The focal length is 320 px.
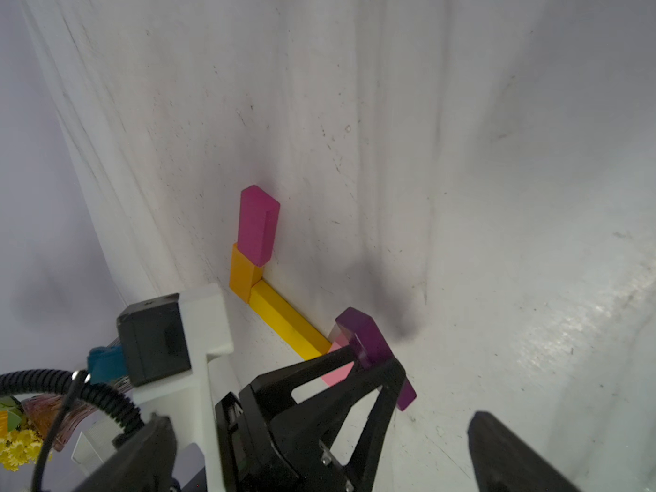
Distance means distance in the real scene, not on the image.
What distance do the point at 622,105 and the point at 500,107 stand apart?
38mm

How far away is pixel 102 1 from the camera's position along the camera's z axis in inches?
10.39

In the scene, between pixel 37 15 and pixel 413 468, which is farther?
pixel 37 15

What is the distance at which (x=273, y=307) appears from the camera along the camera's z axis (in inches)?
11.36

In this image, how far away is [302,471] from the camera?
144mm

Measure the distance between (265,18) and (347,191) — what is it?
0.103m

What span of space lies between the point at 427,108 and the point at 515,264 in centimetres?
8.3

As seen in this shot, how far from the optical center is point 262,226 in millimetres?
243

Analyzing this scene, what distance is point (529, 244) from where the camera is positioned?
0.151 meters

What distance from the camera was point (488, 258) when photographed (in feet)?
0.545

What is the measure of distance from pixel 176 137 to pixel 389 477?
0.383 m

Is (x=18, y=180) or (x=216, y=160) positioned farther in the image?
(x=18, y=180)

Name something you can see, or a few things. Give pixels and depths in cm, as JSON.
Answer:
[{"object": "magenta block", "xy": [259, 225], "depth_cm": 24.5}, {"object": "long yellow block", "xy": [288, 324], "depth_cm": 28.5}, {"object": "orange block", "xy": [244, 273], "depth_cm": 29.0}]

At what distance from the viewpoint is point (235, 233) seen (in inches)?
11.74

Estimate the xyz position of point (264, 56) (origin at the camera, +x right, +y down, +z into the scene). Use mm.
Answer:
(-39, -107, 193)

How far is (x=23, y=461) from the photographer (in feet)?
1.395

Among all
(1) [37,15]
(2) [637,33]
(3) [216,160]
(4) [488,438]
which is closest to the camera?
(4) [488,438]

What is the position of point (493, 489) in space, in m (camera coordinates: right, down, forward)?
(0.044, 0.060, 0.084)
